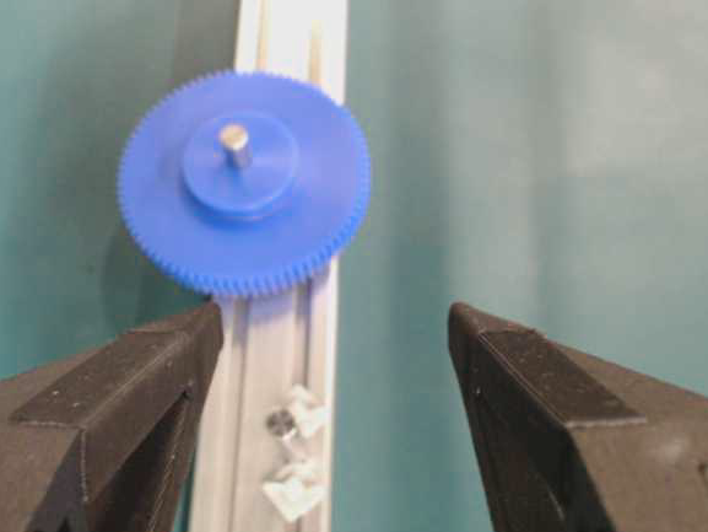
Question: For a two-finger grasp, how wide is the gear (centimeters)?
Answer: Roughly 11.9 cm.

Question: how far away is the gear from the camera in this shot
Answer in centimeters.
Answer: Roughly 35.8 cm.

